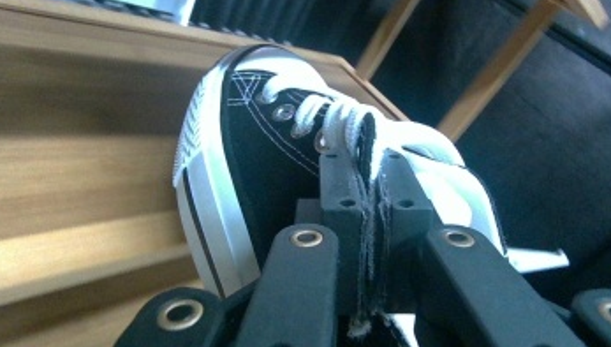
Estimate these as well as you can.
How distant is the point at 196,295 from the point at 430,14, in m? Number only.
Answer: 1.531
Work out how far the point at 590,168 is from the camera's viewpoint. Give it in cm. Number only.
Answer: 109.4
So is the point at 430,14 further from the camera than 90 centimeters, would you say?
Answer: yes
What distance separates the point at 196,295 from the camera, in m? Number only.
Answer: 0.063
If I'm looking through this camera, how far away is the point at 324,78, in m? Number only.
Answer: 0.434
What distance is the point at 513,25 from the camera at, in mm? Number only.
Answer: 1206
